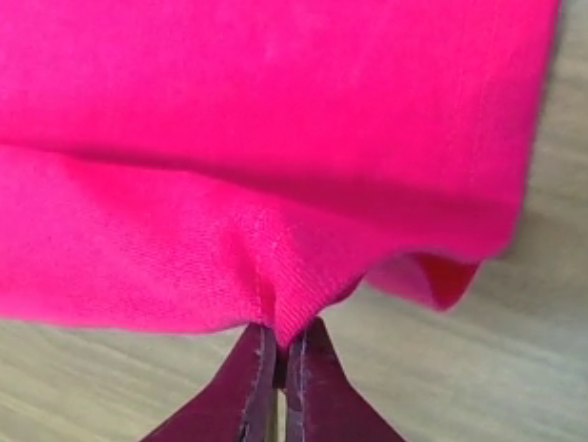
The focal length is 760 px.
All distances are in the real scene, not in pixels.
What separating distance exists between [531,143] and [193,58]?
0.331ft

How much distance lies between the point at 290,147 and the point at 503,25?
2.69 inches

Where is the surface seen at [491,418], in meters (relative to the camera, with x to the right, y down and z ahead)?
(0.059, 0.059, 0.221)

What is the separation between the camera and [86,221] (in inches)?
8.78

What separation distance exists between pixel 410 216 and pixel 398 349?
0.045 metres

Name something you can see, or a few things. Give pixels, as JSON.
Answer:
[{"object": "hem", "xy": [276, 271]}]

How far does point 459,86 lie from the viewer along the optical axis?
7.82 inches

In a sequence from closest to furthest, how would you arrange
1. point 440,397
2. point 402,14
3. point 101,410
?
point 402,14 < point 440,397 < point 101,410

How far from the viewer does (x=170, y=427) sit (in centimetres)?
9.2

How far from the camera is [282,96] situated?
0.219 metres

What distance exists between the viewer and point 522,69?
0.630ft

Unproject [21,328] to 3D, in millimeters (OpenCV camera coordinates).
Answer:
(-102, 41, 285)

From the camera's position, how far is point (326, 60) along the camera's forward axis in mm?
212

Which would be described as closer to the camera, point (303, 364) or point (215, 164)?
point (303, 364)

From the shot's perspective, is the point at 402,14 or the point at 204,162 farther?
the point at 204,162

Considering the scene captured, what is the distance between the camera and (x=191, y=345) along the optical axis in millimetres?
257

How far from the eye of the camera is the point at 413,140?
0.207m
